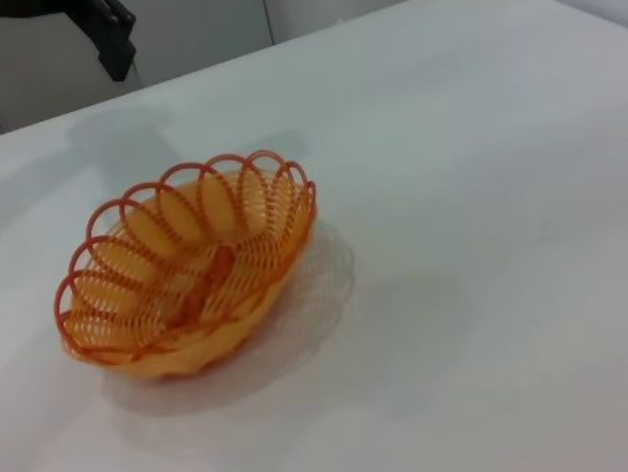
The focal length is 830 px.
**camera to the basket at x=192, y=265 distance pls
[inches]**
The depth is 19.9 inches.

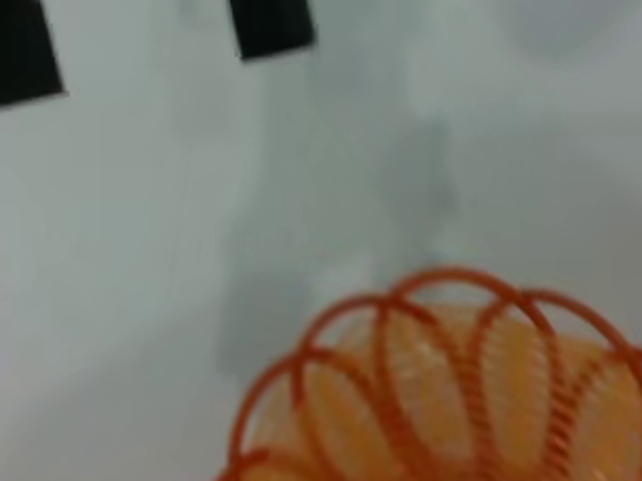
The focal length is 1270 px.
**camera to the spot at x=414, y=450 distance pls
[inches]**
The depth is 12.5 inches.

